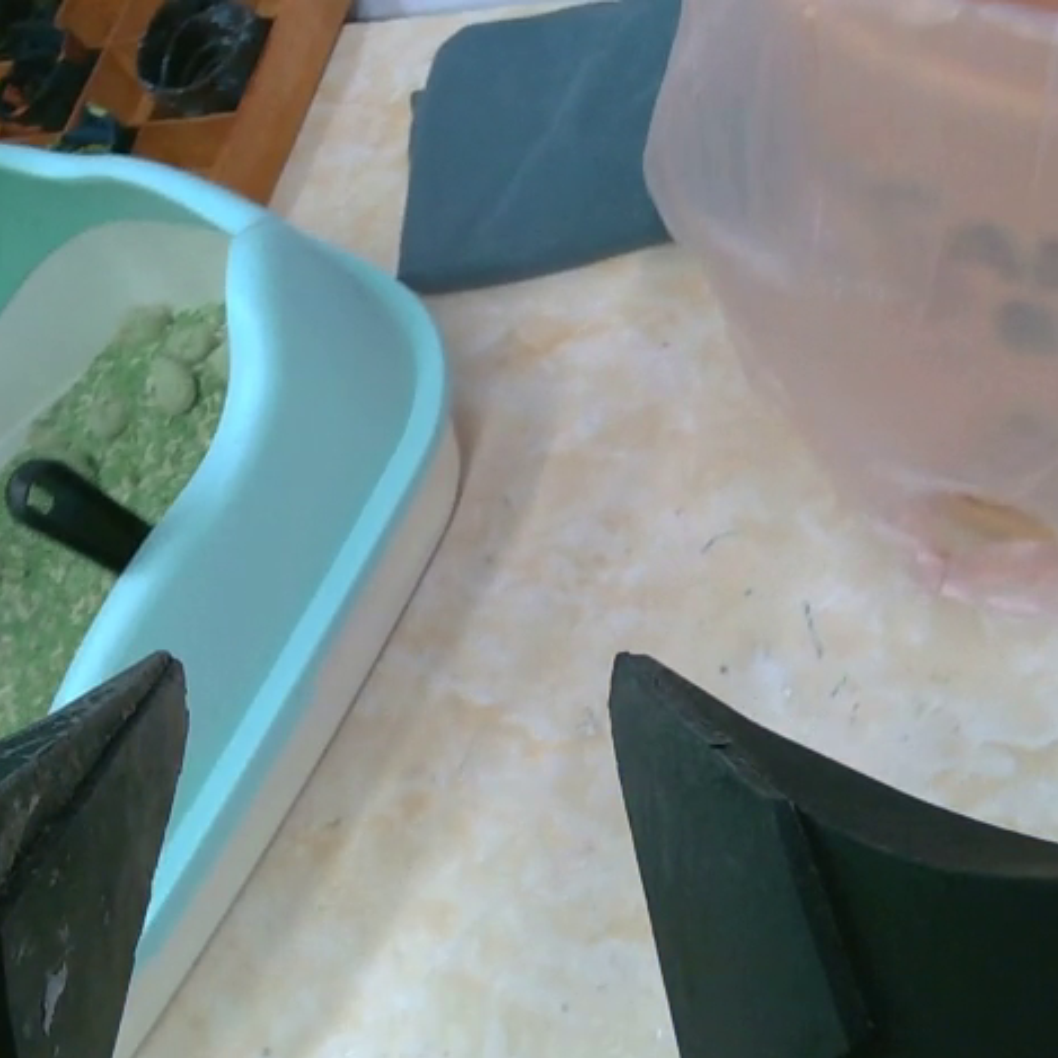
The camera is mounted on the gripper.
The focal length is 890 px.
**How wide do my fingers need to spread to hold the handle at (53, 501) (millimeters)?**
22 millimeters.

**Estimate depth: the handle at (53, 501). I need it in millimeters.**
271 millimeters.

